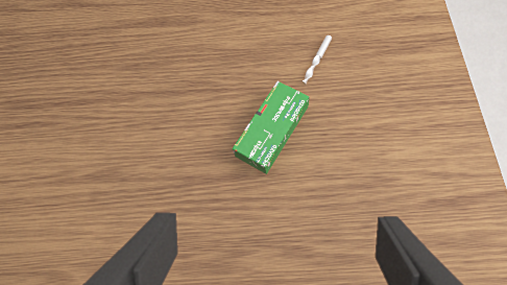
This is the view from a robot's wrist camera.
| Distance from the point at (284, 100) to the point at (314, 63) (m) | 0.078 m |
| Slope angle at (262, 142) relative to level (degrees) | 0 degrees |
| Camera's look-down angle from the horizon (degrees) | 68 degrees |
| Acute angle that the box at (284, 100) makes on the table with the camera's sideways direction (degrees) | 58 degrees |
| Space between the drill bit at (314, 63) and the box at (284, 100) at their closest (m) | 0.024 m |
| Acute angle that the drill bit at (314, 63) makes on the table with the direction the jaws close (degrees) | 64 degrees |
